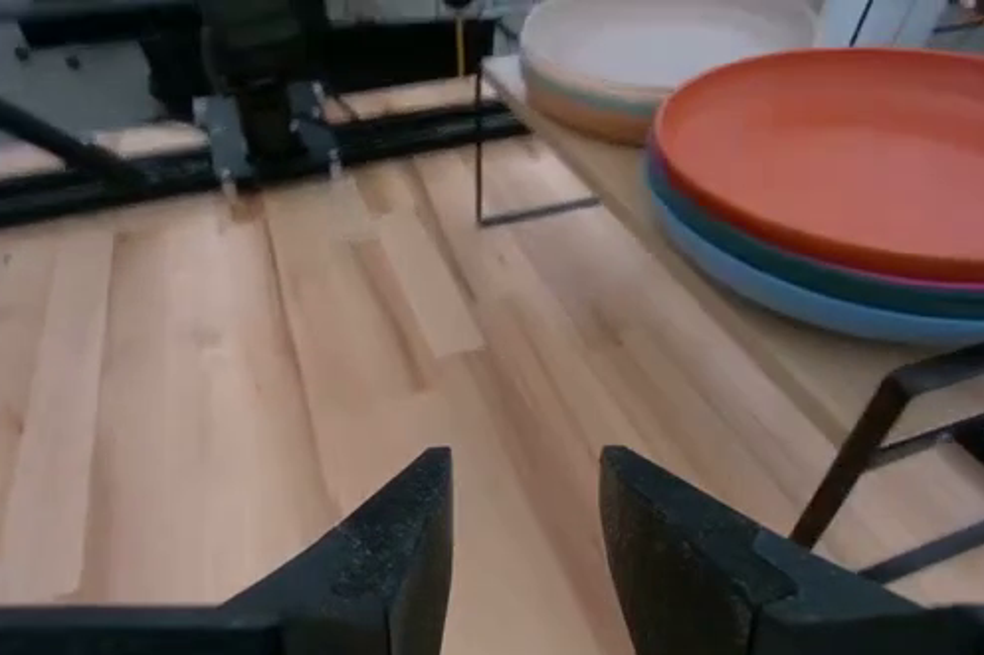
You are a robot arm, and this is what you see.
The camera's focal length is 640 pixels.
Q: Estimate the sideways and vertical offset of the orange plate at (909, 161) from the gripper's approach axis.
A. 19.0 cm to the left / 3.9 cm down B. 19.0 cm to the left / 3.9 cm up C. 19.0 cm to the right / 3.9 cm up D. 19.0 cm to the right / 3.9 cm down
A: C. 19.0 cm to the right / 3.9 cm up
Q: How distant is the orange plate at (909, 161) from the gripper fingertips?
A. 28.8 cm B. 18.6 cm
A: A. 28.8 cm
